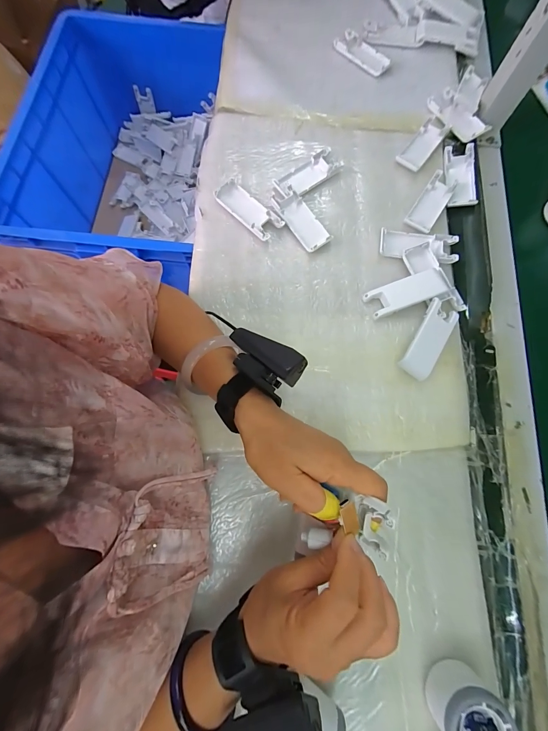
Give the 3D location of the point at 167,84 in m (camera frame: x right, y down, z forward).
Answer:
(-0.245, -0.650, 0.694)

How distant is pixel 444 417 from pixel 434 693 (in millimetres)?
271

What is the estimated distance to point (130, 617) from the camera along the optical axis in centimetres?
23.0

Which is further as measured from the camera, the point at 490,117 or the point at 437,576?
the point at 490,117

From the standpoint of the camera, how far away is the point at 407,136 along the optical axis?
0.469 m

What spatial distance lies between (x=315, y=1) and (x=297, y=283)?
1.860 feet

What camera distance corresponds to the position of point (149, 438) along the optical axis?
0.846 feet

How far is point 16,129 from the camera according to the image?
0.592 meters

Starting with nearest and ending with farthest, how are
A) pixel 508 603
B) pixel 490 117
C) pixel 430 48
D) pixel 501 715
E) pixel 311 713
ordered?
pixel 311 713, pixel 501 715, pixel 508 603, pixel 490 117, pixel 430 48

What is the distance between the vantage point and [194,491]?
30.5 cm

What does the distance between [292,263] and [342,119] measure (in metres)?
0.269

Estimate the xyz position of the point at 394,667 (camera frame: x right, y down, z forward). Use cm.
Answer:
(12.5, 31.0, 31.3)

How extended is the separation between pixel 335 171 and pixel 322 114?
0.117 metres

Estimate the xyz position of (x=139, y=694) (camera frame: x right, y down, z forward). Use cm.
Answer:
(-9.3, 22.8, 21.1)

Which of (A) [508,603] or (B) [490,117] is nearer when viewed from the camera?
(A) [508,603]

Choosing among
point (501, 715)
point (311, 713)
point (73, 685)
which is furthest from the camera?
point (501, 715)

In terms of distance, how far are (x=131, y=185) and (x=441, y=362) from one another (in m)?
0.792

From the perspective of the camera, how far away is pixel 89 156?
0.730 m

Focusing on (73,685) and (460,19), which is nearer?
(73,685)

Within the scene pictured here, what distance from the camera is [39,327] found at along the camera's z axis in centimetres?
17.8

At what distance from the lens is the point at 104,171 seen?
78.2 centimetres

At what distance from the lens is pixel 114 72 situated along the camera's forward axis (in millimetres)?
684

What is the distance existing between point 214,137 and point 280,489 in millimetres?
525
